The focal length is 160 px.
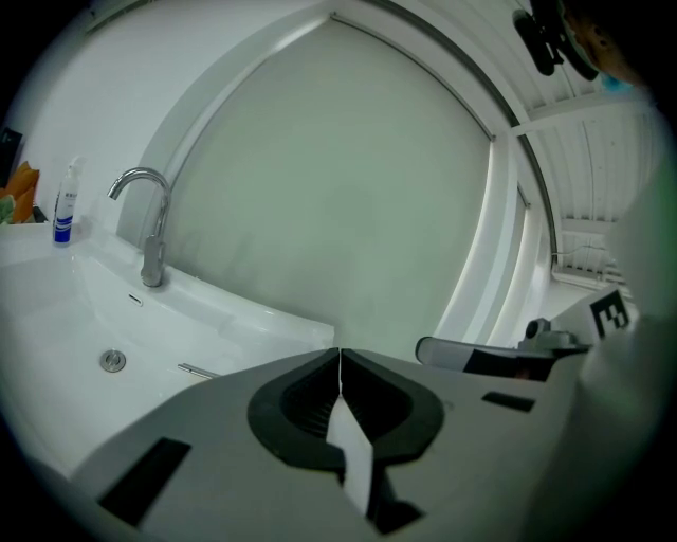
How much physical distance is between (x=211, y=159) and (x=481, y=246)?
1.524m

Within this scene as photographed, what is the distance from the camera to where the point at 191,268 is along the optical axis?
1.631ft

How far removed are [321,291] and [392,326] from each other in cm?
44.8

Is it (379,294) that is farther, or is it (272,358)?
(379,294)

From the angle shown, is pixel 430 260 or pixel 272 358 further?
pixel 430 260

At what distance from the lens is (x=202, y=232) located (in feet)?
1.605

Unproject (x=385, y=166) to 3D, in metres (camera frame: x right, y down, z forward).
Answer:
(0.215, -0.476, 0.640)

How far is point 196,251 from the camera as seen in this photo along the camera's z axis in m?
0.493

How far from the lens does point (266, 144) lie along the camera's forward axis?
494 mm

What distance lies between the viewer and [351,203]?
2.069 feet

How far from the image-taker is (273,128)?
48.6cm

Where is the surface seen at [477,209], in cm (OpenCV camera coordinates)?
(97.5, -43.3, 87.2)

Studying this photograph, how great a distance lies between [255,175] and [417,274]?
34.12 inches

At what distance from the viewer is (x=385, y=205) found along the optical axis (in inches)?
26.52

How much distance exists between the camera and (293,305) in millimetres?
638

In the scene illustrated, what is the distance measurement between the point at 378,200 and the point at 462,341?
0.940 m

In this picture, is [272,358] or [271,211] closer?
[272,358]

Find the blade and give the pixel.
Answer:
(198,372)
